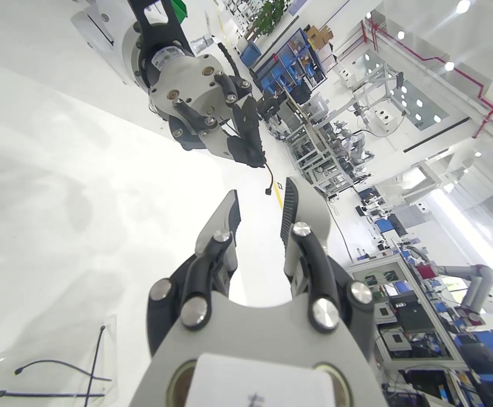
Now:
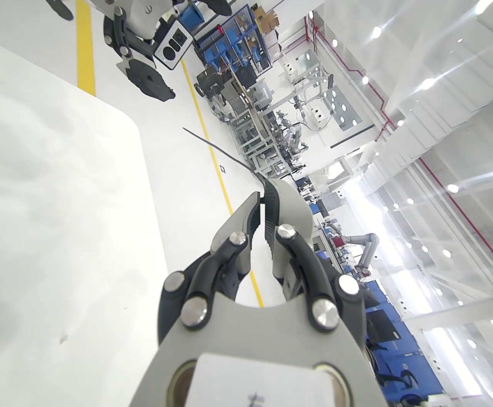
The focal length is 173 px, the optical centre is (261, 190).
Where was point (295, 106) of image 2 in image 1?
[356, 113]
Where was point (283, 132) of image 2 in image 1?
[342, 142]
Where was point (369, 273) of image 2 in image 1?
[481, 321]
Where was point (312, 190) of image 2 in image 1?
[381, 203]
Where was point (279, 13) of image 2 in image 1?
[332, 26]
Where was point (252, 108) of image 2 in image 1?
[307, 123]
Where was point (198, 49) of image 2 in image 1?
[256, 79]
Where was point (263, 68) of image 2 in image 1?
[317, 81]
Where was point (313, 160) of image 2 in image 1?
[380, 168]
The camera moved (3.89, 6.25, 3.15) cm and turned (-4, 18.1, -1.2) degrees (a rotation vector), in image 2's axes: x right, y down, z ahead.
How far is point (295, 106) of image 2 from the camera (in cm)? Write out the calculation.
Match in image 1: (356, 113)
Lens distortion: small
With the camera's turn undone = (356, 113) rotated by (4, -18.1, 1.2) degrees = (297, 109)
Shift in y = 109 - 106 = 3 px, too small to triangulate
Depth by eye: about 447.5 cm
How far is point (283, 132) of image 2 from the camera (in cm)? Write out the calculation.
Match in image 1: (342, 142)
Lens distortion: small
With the camera's turn undone = (342, 142) rotated by (4, -18.1, 1.2) degrees = (284, 135)
Shift in y = 135 - 132 = 3 px, too small to triangulate
Depth by eye: about 450.3 cm
